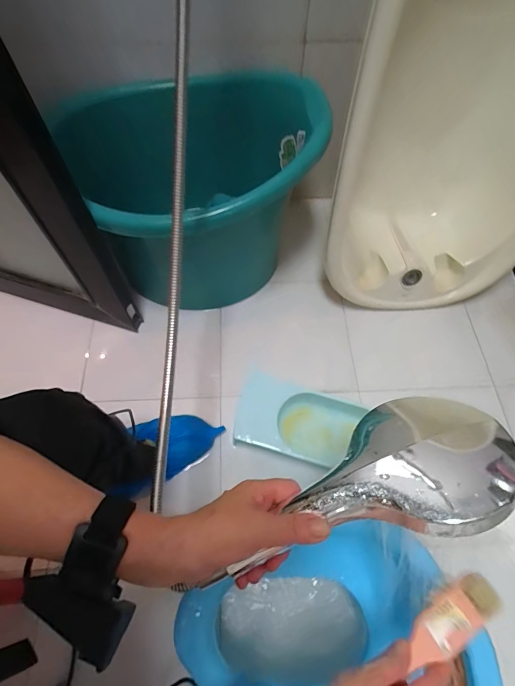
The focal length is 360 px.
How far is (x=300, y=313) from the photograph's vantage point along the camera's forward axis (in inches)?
33.39

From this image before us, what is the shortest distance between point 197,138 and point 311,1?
1.100 ft

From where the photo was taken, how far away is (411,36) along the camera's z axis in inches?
23.51

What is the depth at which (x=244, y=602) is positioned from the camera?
23.57 inches

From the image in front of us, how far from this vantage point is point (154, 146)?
774mm

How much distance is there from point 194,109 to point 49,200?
0.37 meters

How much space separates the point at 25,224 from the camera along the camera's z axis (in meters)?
0.63

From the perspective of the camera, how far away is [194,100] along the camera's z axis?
711mm

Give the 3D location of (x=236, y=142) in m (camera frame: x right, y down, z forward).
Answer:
(-0.051, -0.485, 0.870)

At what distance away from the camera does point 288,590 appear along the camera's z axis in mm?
611

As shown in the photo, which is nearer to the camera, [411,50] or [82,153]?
[411,50]

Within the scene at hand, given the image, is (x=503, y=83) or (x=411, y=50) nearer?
(x=411, y=50)

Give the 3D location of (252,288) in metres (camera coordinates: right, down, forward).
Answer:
(-0.012, -0.131, 0.863)

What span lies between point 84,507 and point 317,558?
38.3 cm

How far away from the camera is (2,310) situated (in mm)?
841

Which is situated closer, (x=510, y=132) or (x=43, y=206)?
(x=43, y=206)

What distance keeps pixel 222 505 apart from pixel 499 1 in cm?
86.4

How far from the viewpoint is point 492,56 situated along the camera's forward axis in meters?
0.67

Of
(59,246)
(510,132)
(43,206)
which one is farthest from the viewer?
(510,132)

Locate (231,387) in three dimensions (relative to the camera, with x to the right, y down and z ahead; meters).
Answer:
(-0.055, 0.094, 0.762)

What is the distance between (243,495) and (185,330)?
58.3 centimetres

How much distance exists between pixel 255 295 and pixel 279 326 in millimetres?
103

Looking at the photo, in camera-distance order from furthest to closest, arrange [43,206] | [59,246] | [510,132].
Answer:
[510,132] → [59,246] → [43,206]
